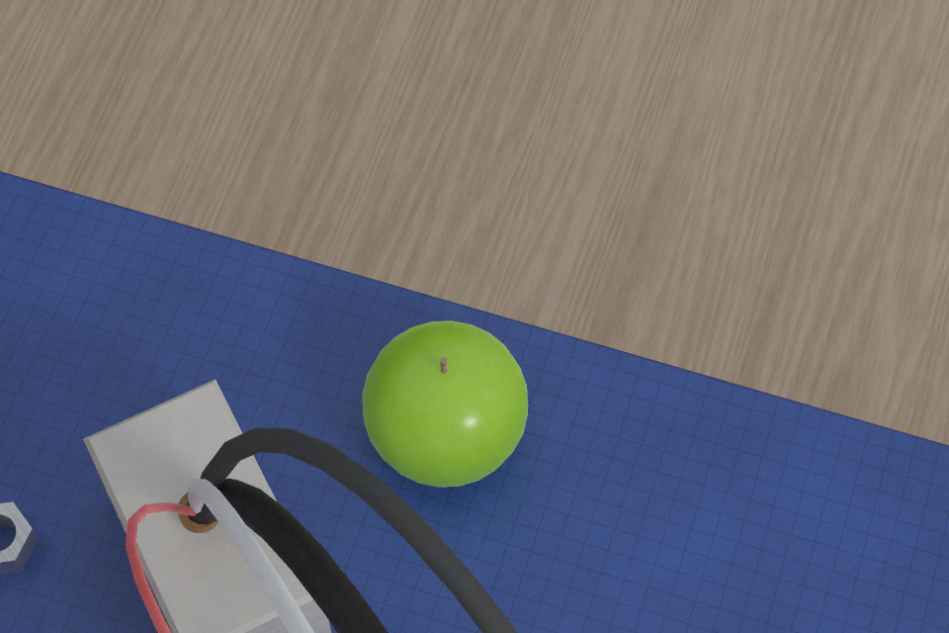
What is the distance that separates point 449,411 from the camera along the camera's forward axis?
2.643 feet

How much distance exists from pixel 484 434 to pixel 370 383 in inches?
2.07

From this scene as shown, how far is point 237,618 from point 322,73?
1.10 meters

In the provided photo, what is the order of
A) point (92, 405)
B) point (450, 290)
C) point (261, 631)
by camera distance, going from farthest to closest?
point (450, 290) > point (92, 405) > point (261, 631)

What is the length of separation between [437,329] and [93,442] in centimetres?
14.4

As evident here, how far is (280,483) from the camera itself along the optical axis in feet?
2.81

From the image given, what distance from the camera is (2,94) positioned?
1798 mm

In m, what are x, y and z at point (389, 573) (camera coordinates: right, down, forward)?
(-0.035, 0.106, 0.839)

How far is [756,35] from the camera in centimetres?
182.4

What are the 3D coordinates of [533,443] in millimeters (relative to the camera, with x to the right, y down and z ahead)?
(25, 54, 864)

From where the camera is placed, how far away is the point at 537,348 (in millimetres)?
885

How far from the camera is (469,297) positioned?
1.71 metres

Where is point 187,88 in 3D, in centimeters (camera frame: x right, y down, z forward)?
(-25.4, -20.1, 180.0)

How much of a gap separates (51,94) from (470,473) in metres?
1.08

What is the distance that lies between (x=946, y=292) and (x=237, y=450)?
3.657 feet

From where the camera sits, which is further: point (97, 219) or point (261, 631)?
point (97, 219)

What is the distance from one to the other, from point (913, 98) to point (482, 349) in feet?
3.50

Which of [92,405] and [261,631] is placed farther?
[92,405]

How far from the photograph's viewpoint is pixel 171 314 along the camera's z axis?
893mm

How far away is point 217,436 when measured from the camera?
0.80 m

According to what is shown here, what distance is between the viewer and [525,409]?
83.0cm

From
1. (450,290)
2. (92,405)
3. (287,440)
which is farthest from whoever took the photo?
(450,290)

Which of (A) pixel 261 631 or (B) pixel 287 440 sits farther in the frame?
(A) pixel 261 631
